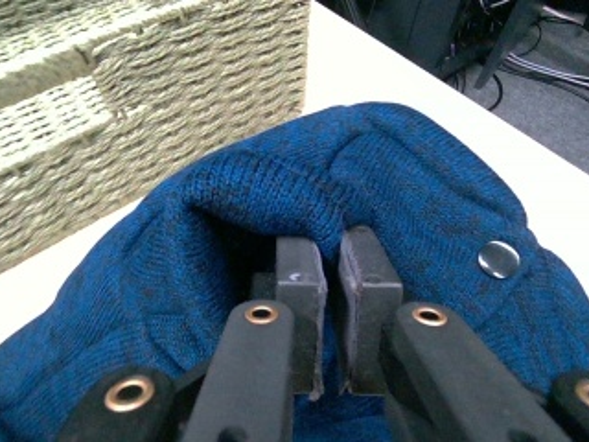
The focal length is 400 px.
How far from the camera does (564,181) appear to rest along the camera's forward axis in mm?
319

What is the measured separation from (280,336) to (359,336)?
0.065ft

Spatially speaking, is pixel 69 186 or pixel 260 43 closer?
pixel 69 186

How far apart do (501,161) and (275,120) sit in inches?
7.29

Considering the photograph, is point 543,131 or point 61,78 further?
point 543,131

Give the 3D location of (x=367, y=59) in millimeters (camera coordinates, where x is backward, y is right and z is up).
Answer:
(-390, 70, 156)

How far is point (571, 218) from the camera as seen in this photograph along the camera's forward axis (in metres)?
0.299

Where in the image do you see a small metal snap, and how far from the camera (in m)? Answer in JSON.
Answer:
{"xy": [496, 258], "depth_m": 0.112}

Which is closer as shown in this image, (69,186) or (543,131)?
(69,186)

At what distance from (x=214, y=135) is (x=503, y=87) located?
1475 millimetres

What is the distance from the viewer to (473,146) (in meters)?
0.334

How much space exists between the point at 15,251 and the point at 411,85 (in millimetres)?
342

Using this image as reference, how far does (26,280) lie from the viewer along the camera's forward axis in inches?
9.85

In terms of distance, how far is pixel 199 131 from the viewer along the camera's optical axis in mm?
282

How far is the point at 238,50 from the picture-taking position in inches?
10.35

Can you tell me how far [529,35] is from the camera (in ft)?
5.170

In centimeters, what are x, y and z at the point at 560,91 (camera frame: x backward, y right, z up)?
(-145.2, 94.9, 46.4)

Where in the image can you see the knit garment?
(405, 174)

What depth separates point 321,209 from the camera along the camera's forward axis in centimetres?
9.3
